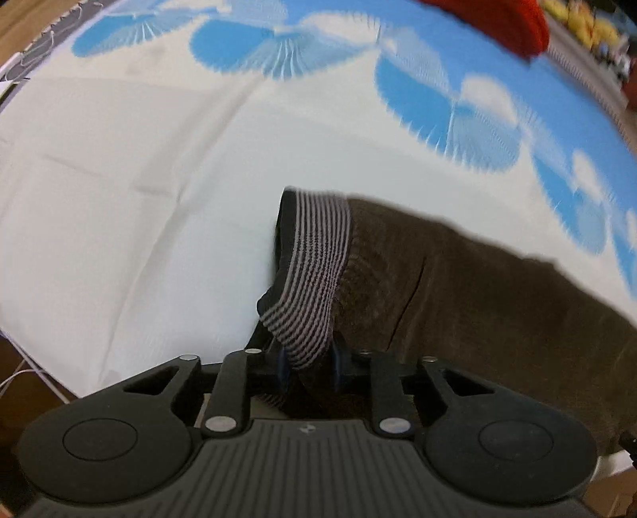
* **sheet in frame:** YES
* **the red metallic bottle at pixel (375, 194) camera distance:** Not in view
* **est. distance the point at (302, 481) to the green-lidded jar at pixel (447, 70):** No green-lidded jar in view
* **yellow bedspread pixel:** No yellow bedspread in this image
